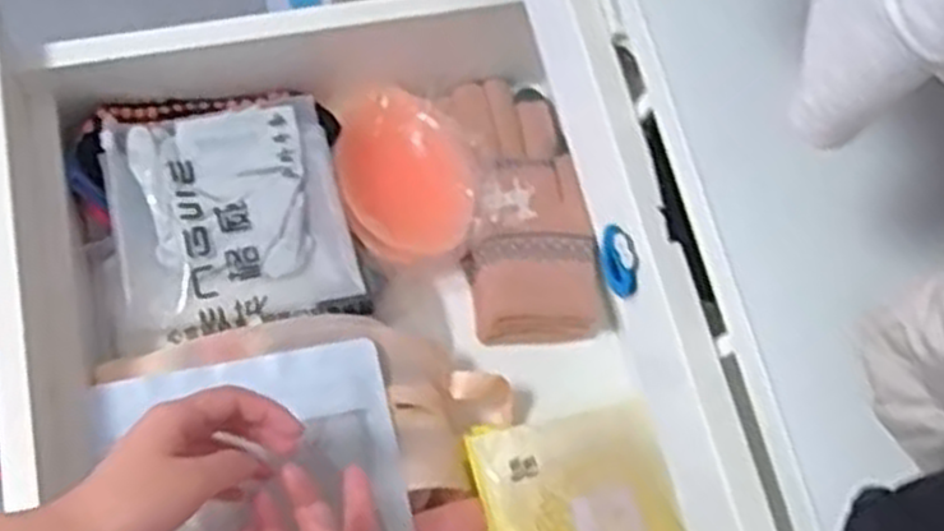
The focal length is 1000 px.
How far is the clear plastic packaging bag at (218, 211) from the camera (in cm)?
67.3
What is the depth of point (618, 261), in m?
0.520
